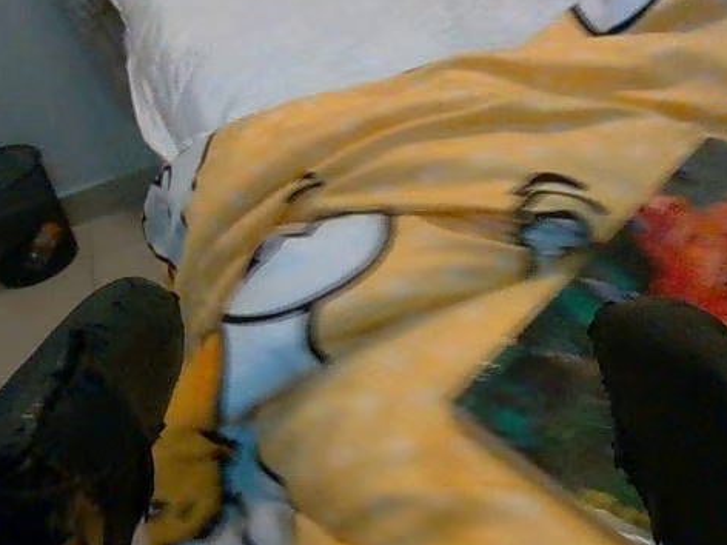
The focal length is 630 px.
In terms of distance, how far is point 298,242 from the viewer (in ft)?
1.110

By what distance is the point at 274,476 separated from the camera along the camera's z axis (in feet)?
0.991

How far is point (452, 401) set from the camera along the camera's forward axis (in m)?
0.257

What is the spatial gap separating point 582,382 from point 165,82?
2.116ft

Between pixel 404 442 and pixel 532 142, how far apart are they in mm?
170

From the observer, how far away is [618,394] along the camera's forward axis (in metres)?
0.097

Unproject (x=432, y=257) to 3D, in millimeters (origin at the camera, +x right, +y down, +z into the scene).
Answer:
(32, -7, 300)

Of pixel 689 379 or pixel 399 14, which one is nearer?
pixel 689 379

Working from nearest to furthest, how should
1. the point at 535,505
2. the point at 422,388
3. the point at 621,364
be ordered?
the point at 621,364, the point at 535,505, the point at 422,388

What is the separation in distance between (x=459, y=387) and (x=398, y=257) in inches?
2.88

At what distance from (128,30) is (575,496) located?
997 mm

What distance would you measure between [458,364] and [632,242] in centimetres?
9.7

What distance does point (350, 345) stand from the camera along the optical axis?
29.4 centimetres

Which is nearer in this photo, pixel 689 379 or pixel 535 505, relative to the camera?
pixel 689 379

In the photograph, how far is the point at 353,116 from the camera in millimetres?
384

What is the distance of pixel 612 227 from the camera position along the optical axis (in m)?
0.293

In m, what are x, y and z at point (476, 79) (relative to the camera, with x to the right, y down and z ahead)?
(0.071, -0.121, 0.395)

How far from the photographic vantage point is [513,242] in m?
0.296

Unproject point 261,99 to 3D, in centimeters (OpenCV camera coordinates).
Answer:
(-9.6, -16.1, 58.2)

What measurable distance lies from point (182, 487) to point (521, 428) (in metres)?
0.180

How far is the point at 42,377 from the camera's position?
0.069 meters

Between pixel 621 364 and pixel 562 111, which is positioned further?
pixel 562 111

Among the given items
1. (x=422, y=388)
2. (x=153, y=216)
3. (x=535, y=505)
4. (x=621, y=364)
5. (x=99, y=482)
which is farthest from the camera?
(x=153, y=216)
